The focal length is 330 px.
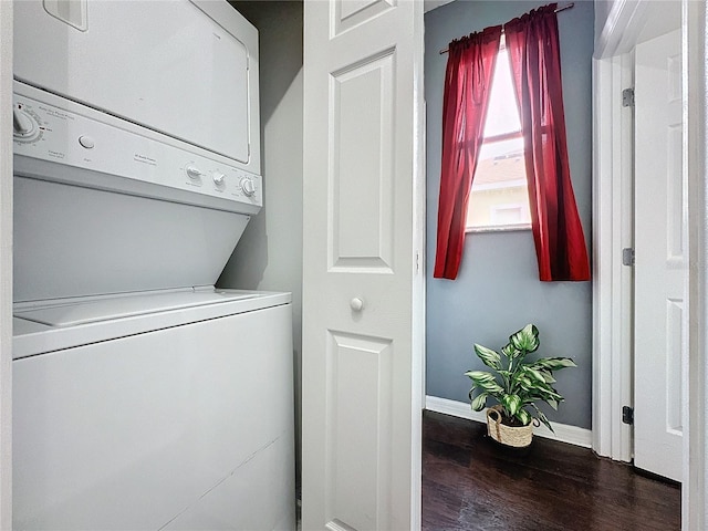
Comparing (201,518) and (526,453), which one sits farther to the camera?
(526,453)

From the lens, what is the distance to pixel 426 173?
7.74 feet

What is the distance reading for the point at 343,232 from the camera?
1.01 metres

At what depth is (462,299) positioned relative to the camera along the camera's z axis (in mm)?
2221

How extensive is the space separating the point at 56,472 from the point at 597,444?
2282mm

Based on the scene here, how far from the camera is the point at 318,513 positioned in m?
1.06

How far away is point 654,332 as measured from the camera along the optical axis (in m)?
1.59

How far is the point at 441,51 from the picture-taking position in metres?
2.28

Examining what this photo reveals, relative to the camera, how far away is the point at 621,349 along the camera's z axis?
1695 millimetres

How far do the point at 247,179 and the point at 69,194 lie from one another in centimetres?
52

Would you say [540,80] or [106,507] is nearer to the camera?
[106,507]

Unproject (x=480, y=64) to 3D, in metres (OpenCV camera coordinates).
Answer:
(0.82, -1.29, 2.10)

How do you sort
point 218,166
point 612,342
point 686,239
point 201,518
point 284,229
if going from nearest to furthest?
1. point 686,239
2. point 201,518
3. point 218,166
4. point 284,229
5. point 612,342

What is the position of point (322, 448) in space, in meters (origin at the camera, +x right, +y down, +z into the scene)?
(-0.10, 0.59, 1.05)

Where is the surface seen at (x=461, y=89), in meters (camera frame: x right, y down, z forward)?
(0.72, -1.17, 2.16)

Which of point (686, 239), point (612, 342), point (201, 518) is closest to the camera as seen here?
point (686, 239)

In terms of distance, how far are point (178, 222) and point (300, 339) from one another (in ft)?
2.03

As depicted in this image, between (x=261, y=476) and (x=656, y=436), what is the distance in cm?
186

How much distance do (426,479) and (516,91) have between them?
2242 mm

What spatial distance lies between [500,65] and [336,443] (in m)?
2.34

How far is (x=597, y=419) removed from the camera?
1769 millimetres

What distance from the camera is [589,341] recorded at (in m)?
1.87

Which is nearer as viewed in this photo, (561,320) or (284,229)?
(284,229)
